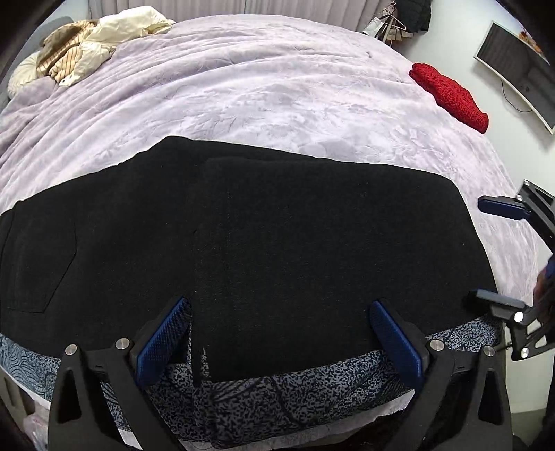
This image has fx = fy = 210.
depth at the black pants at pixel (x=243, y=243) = 11.8 cm.
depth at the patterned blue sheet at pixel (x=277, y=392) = 8.1 cm.
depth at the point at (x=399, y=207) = 15.2 cm.
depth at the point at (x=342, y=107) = 23.4 cm.
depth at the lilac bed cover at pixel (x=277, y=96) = 22.5 cm.
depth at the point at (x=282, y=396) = 8.0 cm.
